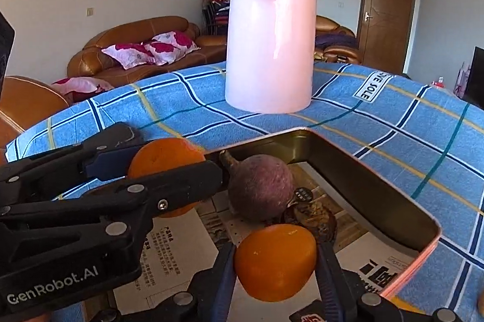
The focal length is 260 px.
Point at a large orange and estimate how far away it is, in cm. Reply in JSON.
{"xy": [166, 158], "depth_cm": 12.3}
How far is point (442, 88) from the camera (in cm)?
182.5
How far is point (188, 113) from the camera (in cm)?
34.6
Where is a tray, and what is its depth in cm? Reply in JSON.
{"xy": [376, 187], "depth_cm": 17.9}
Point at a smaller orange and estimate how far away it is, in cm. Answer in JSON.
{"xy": [275, 261], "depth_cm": 10.0}
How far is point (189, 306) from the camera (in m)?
0.072
